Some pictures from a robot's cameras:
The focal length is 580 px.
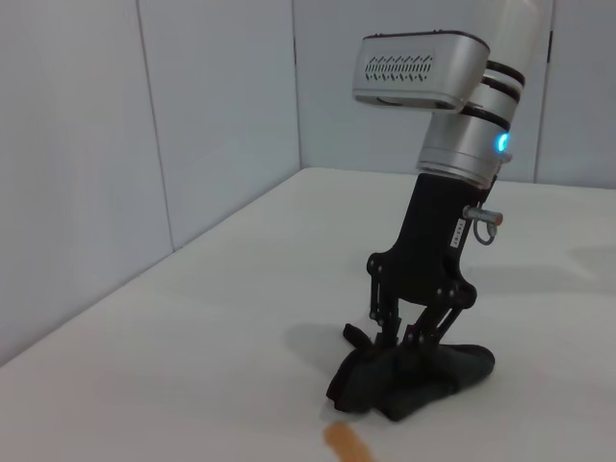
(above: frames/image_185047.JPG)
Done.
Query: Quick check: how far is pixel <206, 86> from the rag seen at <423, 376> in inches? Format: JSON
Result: {"estimate_in": 18.9}
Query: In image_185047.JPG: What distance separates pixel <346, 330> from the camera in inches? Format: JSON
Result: {"estimate_in": 21.4}
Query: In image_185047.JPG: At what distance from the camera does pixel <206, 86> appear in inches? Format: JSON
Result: {"estimate_in": 29.8}
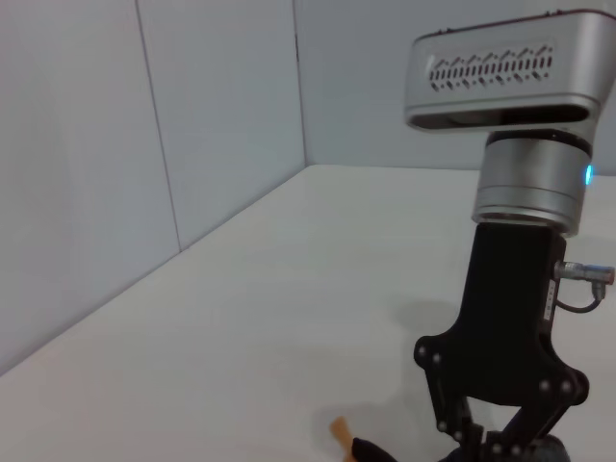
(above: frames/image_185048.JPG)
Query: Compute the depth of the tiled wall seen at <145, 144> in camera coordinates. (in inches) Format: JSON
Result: {"estimate_in": 26.2}
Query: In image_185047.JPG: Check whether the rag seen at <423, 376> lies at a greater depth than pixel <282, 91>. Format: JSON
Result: {"estimate": false}
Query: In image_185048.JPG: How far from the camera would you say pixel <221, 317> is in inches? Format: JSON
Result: {"estimate_in": 23.0}
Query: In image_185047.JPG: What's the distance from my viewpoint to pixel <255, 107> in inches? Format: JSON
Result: {"estimate_in": 34.5}
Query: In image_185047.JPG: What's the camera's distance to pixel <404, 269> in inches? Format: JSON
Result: {"estimate_in": 17.3}
